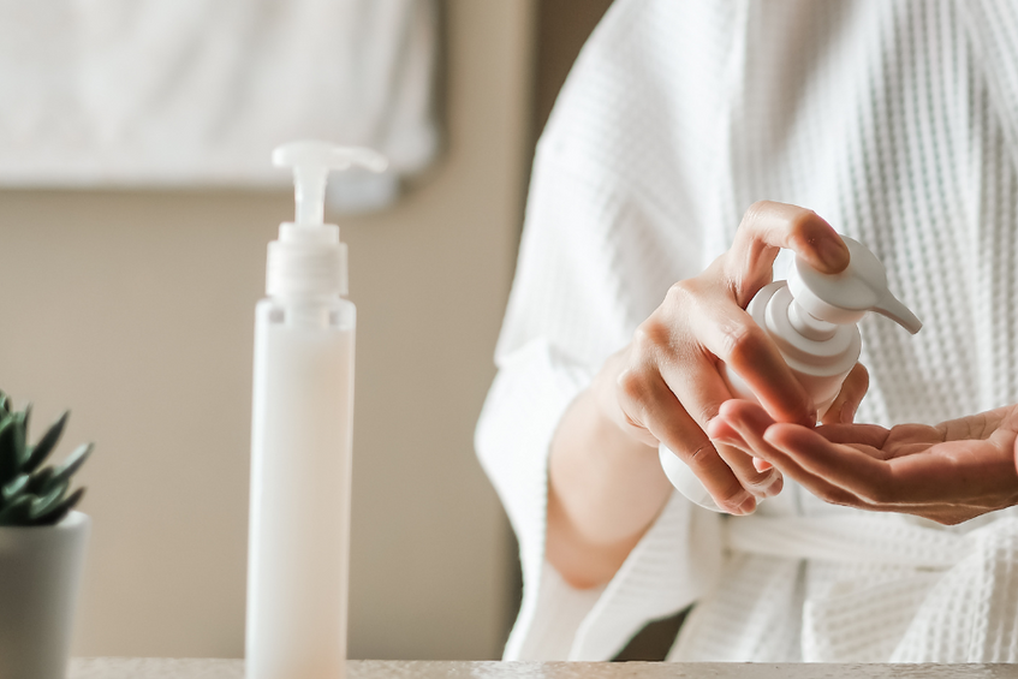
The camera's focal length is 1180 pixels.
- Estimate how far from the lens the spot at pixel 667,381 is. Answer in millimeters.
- 471 mm.
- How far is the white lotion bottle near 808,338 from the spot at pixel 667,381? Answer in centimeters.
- 6.9 cm.
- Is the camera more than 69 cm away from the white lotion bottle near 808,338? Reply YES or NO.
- NO.
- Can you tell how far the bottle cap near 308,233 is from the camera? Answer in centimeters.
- 42.7 cm.
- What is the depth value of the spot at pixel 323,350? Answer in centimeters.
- 43.0 cm.
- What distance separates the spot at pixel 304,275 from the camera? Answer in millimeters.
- 426 mm.
